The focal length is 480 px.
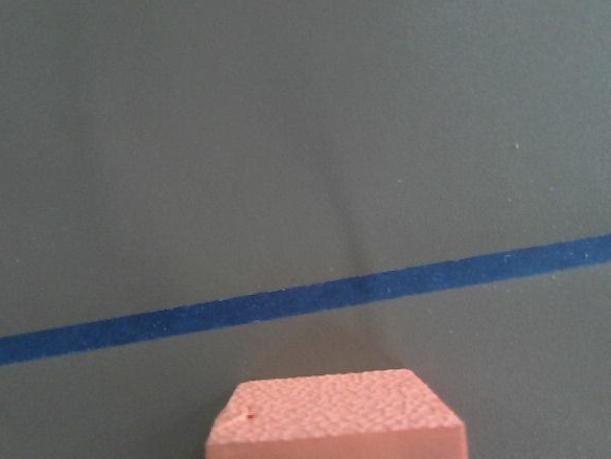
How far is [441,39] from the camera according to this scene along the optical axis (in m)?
0.18

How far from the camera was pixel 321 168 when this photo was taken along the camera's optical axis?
17.5 centimetres

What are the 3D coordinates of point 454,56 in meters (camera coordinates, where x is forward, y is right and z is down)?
(0.178, 0.054, -0.063)

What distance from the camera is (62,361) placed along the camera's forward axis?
17.0 cm

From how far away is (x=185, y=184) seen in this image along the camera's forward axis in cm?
17.5

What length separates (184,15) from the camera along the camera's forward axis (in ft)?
0.59

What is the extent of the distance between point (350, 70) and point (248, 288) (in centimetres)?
8.7

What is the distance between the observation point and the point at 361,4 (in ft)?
0.59

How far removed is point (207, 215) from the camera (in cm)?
17.4

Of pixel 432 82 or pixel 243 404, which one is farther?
pixel 432 82

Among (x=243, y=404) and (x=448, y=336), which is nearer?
(x=243, y=404)

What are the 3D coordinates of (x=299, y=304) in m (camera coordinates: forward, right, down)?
(0.171, -0.002, 0.027)

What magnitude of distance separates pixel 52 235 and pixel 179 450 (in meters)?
0.09

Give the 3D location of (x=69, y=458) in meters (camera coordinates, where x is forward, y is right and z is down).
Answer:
(0.167, -0.083, 0.080)

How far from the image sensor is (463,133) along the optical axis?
0.17 meters

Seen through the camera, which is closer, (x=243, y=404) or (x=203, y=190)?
(x=243, y=404)

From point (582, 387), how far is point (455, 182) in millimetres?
83

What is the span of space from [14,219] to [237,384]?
0.331ft

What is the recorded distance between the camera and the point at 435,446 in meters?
0.11

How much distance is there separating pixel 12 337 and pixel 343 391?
12.0cm

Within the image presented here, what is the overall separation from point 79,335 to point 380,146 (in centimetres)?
12.7
